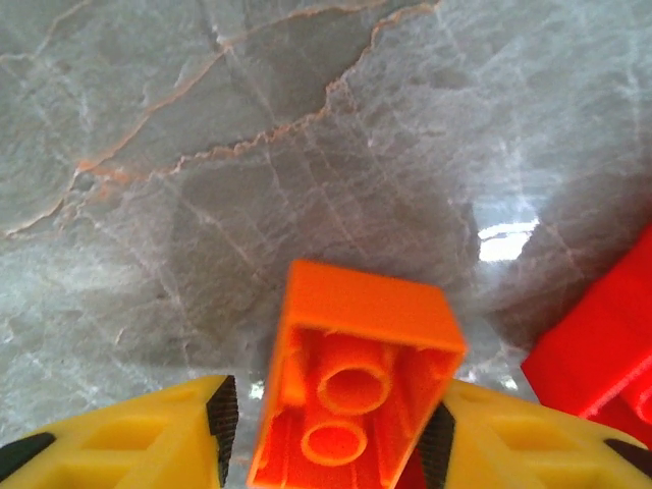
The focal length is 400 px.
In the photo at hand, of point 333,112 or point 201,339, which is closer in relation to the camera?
point 333,112

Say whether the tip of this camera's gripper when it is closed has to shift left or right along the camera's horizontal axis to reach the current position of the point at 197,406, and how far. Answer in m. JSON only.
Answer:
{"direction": "left", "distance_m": 0.024}

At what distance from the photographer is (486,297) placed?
0.300 ft

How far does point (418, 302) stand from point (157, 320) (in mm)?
61

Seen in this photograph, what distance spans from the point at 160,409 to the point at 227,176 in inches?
1.76

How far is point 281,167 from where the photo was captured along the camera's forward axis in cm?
7.8

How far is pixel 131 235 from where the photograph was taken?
0.09 metres

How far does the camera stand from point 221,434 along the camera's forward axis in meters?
0.08

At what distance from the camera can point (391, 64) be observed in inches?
2.74

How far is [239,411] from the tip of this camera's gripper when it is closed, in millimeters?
30

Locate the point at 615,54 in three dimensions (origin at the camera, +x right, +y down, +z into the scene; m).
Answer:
(0.051, -0.033, 0.068)

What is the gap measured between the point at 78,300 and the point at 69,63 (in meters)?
0.05

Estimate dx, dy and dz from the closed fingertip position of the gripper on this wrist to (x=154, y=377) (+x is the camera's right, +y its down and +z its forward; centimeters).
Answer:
(-4.5, 0.0, 1.0)

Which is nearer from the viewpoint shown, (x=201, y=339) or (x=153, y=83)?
(x=153, y=83)

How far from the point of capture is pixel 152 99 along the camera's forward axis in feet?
0.24

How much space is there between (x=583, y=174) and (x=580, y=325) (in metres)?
0.03

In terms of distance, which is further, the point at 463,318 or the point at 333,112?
the point at 463,318

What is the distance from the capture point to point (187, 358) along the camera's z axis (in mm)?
101

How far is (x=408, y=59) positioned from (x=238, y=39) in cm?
2.9

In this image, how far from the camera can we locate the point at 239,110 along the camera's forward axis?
73mm

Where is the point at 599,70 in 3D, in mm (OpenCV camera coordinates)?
(49, -31, 70)

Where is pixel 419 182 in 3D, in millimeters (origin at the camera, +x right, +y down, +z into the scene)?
(19, -12, 79)

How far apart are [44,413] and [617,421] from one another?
141 millimetres

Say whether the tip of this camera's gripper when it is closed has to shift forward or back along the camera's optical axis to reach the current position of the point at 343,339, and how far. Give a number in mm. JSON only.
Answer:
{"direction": "back", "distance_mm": 18}

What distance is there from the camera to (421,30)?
0.220ft
